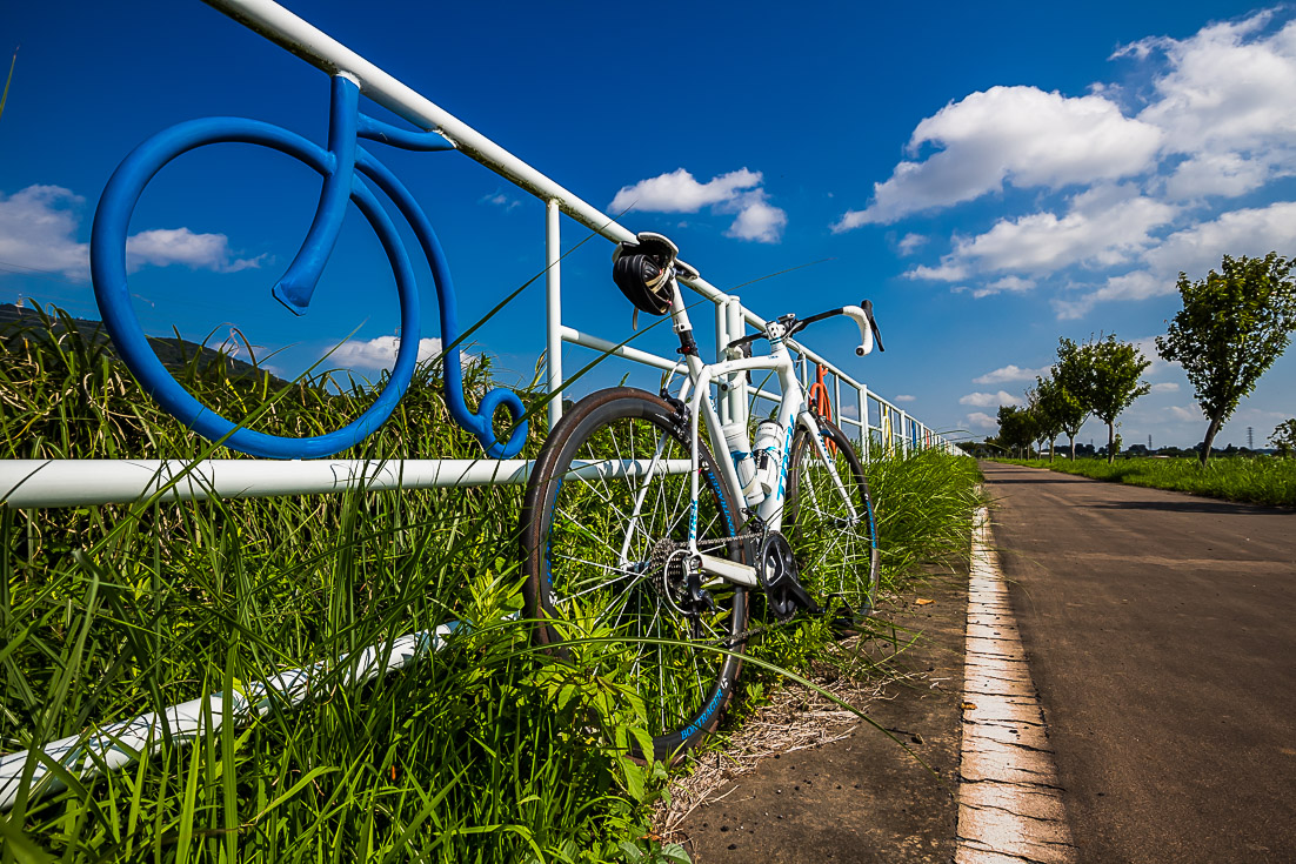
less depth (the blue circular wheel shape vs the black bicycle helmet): The blue circular wheel shape.
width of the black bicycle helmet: 19.4 centimeters.
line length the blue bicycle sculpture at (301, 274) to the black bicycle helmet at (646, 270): 85.8 centimeters.
